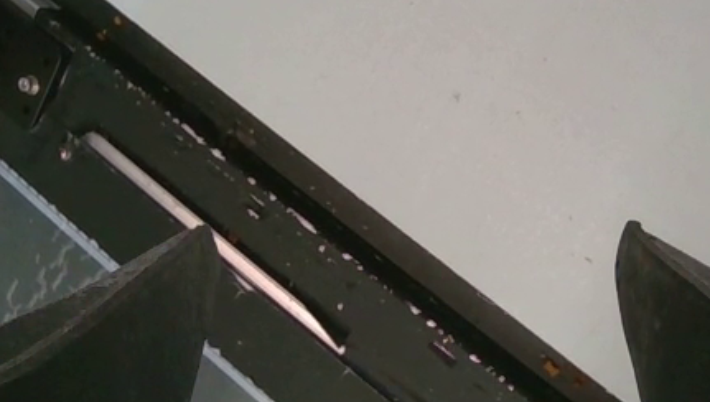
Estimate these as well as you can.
[request] From where this photo was taken, how far away is the black rail @ column 341, row 261?
[reply] 45.3 centimeters
[request] Need depth of the spot at column 226, row 211 from the camera.
[reply] 48.3 centimeters
[request] If I'm looking through this camera, how far away is the spot at column 353, row 137?
[reply] 43.7 centimeters
[request] does the spot at column 272, row 182 sit further than 71 centimeters away from the lens
True or false?
[reply] false
[request] How far off is the spot at column 353, row 137 from the spot at column 177, row 142?
[reply] 13.0 centimeters
[request] What's the depth of the spot at column 70, row 76 in this frame?
[reply] 51.8 centimeters
